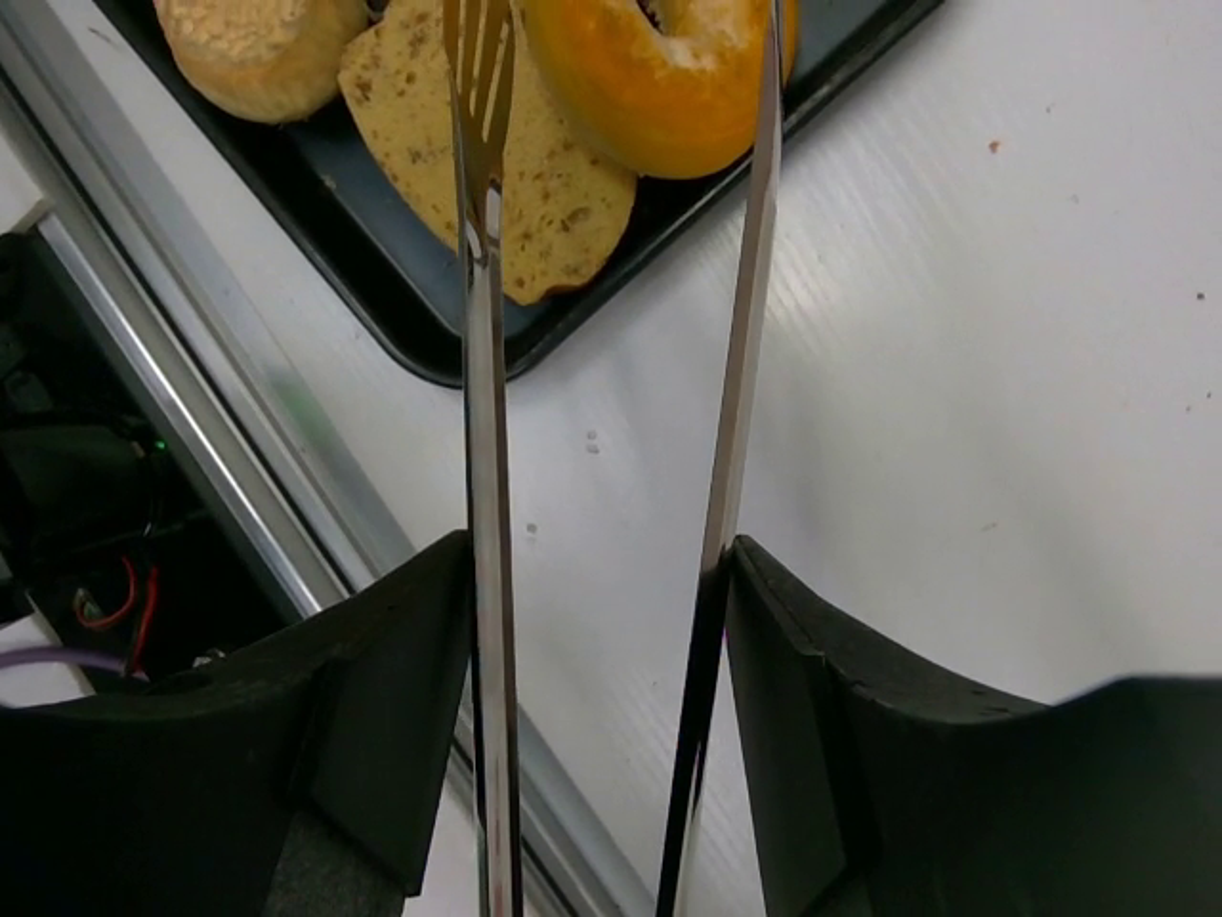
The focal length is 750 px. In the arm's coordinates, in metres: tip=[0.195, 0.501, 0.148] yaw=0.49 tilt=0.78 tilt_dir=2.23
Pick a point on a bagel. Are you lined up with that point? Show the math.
Bagel: at (659, 67)
Where the gripper would land if lowered vertically: (670, 472)
Offset right in the picture ≈ 0.003 m
Offset up in the picture ≈ 0.118 m
Picture right, in the arm's axes = (cos(yaw), sin(yaw)) = (cos(0.49), sin(0.49)) = (0.882, 0.471)
Picture up, in the arm's axes = (-sin(yaw), cos(yaw)) = (-0.471, 0.882)
Move = offset right * picture right + offset up * picture up = 0.003 * (0.882, 0.471) + 0.118 * (-0.471, 0.882) = (-0.053, 0.105) m
New position = tip + move = (0.195, 0.501) + (-0.053, 0.105) = (0.142, 0.606) m
Distance to move = sqrt((-0.053)^2 + 0.105^2) = 0.118 m
Lined up (within 0.02 m)? 0.118 >= 0.02, so no
